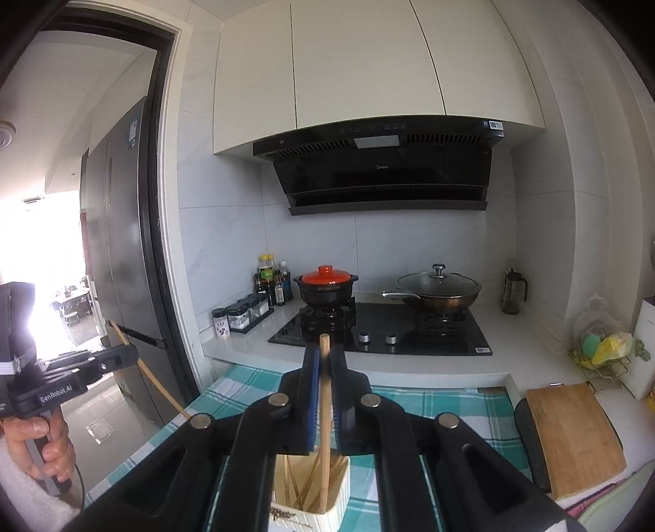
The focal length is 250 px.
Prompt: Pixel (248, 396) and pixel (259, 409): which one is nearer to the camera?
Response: Pixel (259, 409).

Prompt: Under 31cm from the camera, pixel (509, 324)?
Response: No.

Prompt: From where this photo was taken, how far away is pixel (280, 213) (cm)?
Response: 125.6cm.

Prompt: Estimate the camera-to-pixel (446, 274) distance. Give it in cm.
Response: 84.1cm.

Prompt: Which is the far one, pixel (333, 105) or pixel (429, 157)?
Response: Pixel (429, 157).

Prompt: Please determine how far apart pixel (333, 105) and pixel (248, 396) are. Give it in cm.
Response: 94.5cm.

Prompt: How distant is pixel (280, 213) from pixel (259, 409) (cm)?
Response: 126.4cm.

